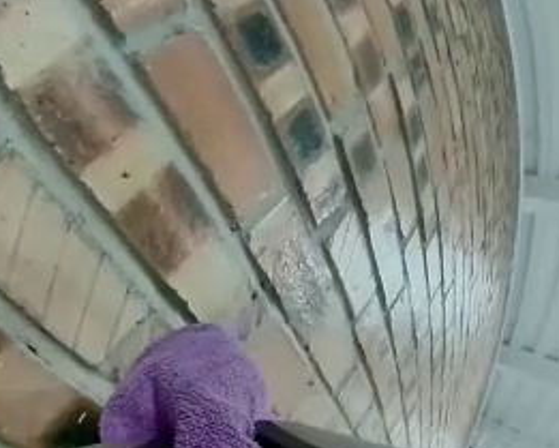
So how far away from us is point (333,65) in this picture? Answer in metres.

Point (333,65) sits about 0.258 m away.

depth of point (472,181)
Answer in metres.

I'd say 0.629 m.

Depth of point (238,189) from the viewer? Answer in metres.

0.201 m, roughly.

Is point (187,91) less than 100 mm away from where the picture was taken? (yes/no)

No.

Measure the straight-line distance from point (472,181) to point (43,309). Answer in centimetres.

Best guess: 72.1 cm.

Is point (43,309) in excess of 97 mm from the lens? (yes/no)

Yes.

